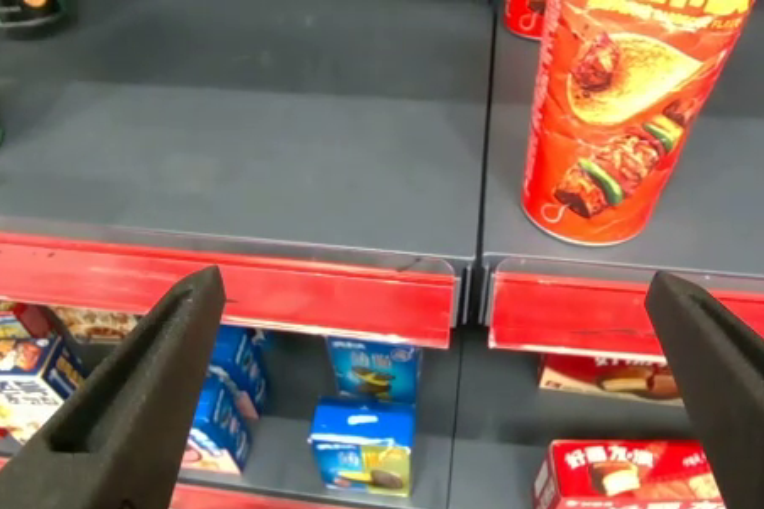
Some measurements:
**Question:** Which is the more faraway one, the red can at (633,51) or the red wafer box at (617,489)?
**Answer:** The red wafer box.

